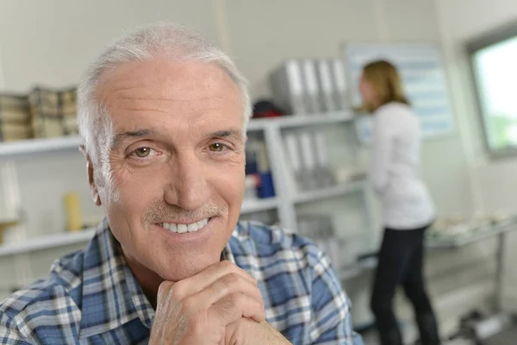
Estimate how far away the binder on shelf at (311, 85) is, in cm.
289.5
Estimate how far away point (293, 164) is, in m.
2.785
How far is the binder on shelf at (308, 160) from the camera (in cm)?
281.2
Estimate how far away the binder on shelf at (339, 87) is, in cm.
298.2
